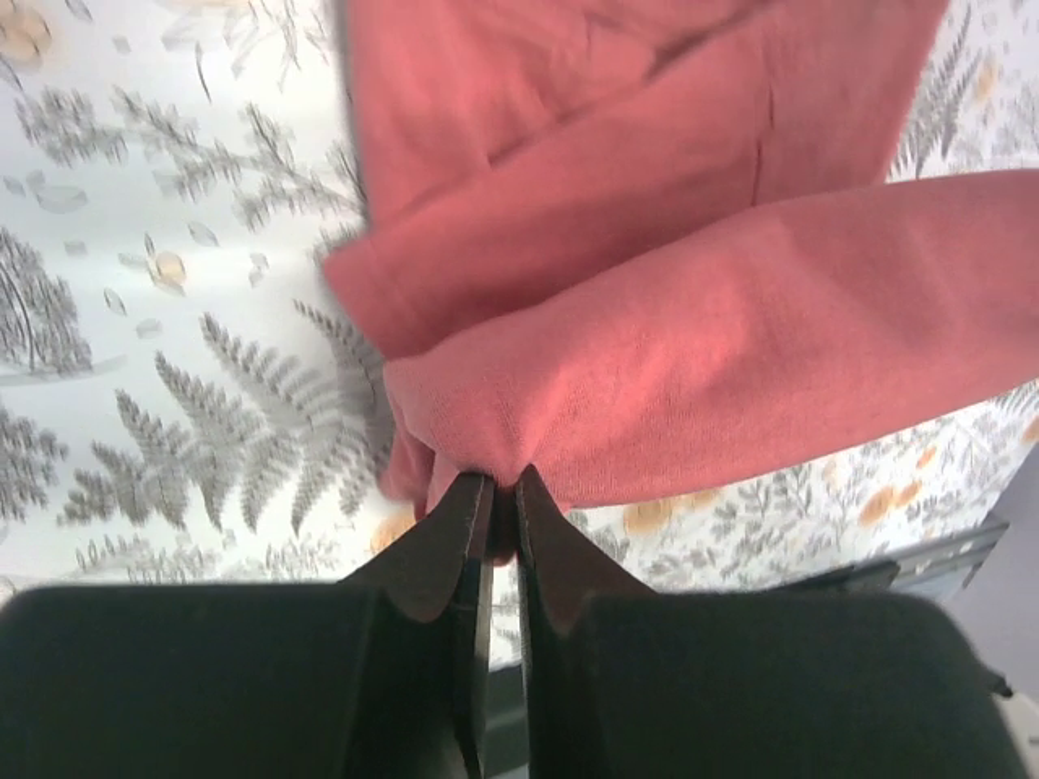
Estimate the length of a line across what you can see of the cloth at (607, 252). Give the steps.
True size ≈ 21.0 cm
Opposite edges: (335, 254), (1026, 251)
Apparent size = √((1026 − 335)² + (254 − 251)²) = 691 px
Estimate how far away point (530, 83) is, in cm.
20.9
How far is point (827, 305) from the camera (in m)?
0.173
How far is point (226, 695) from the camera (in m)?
0.030
